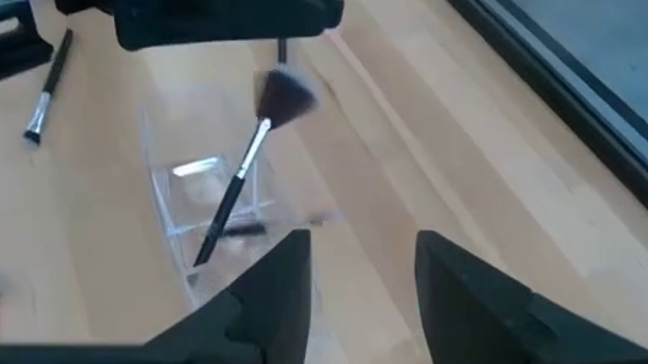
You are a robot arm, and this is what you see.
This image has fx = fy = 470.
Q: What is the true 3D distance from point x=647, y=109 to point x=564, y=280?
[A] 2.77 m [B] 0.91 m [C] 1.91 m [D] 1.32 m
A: [C]
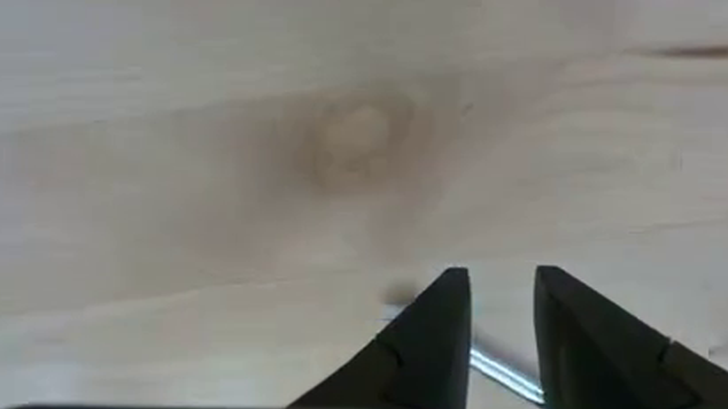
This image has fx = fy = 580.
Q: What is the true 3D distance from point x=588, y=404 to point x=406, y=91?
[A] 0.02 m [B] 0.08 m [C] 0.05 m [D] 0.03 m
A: [B]
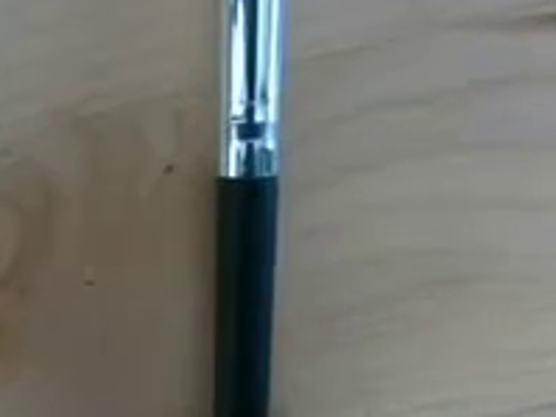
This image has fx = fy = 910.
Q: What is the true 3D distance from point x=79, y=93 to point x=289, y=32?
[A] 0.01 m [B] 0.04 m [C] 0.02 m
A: [C]
